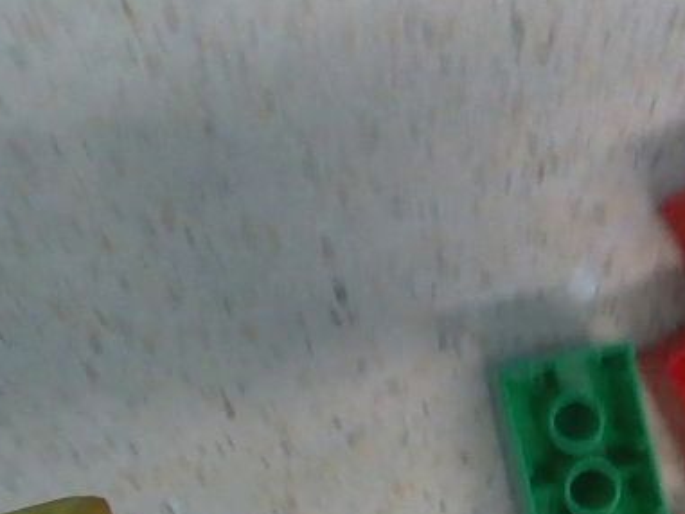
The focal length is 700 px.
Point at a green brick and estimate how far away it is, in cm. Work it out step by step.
Position in the image: (579, 457)
Opposite edges: (520, 507), (657, 476)
Size in pixels = sqrt((657 - 520)^2 + (507 - 476)^2) = 140 px
Physical size: about 3.3 cm
Distance = focal length * physical size / size in pixels = 700 * 3.3 / 140 = 16.5 cm
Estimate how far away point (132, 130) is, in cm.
18.3
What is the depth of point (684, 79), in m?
0.189
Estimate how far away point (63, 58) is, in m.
0.183
